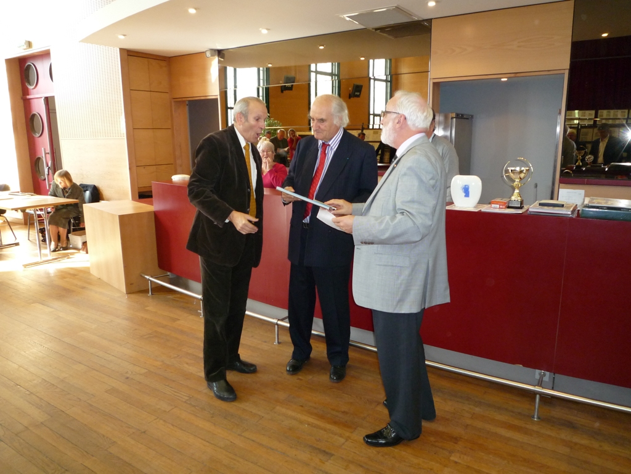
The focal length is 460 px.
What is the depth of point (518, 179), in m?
2.539
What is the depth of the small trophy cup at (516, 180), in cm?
260.2
